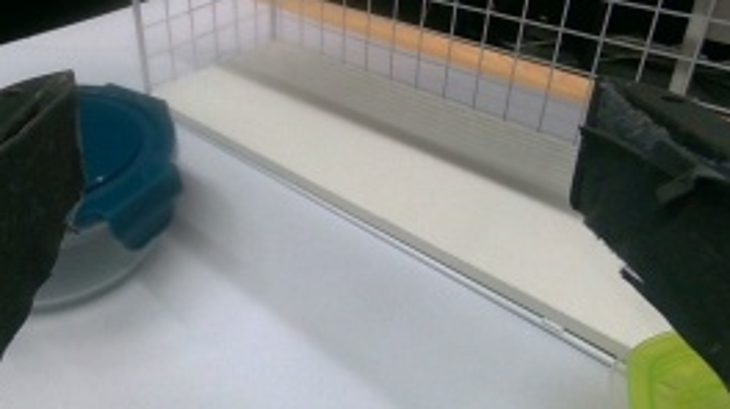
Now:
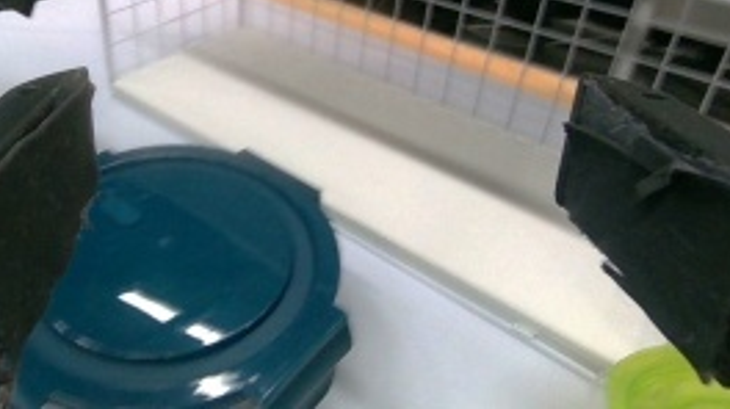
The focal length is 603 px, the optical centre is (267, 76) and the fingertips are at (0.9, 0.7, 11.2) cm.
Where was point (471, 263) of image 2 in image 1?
[500, 261]
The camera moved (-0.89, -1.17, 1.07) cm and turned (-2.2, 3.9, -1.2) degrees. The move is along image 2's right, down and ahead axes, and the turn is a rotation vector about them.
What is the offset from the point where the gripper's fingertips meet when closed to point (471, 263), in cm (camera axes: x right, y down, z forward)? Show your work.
In image 1: (500, 261)
Lens distortion: small
Corrected for the turn = (500, 261) rotated by (2.2, -3.9, 1.2) degrees = (448, 236)
Parallax in y = 236 - 263 = -27 px
Pixels from centre = 236 - 76 = 160 px
Depth = (focal length * move down - pixels from centre * move ahead) / parallax = (603 * (-1.17) - 160 * 1.07) / (-27) = (-705.51 - 171.2) / (-27) = -876.71 / (-27) = 32.5 cm
Right of the camera: about 11.1 cm
Down from the camera: about 10.2 cm
Offset = (right, down, depth) - fingertips = (11.1, 10.2, 32.5) - (0.9, 0.7, 11.2) = (10.2, 9.5, 21.3) cm
Is that point where the fingertips would close? no
